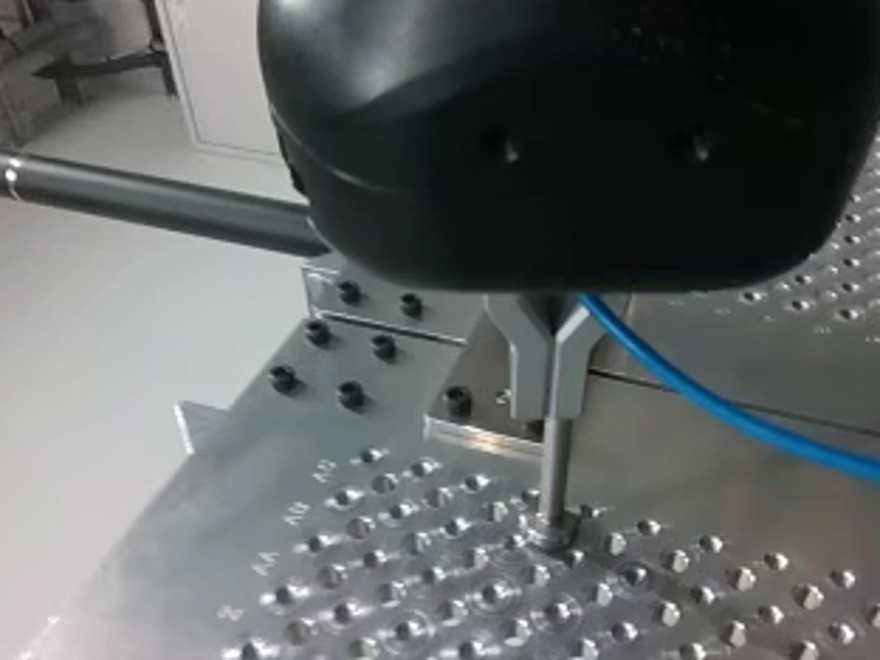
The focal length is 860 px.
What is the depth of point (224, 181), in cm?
182.6
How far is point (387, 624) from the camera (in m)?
0.256
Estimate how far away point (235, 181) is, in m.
1.825
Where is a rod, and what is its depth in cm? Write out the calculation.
Position in the image: (196, 210)
Edges: (96, 216), (105, 169)
Size in pixels = √((105 − 96)² + (216 − 169)²) = 48 px
True size ≈ 2.9 cm
Distance from the camera = focal length × true size / size in pixels = 860 × 2.9 / 48 = 52.0 cm
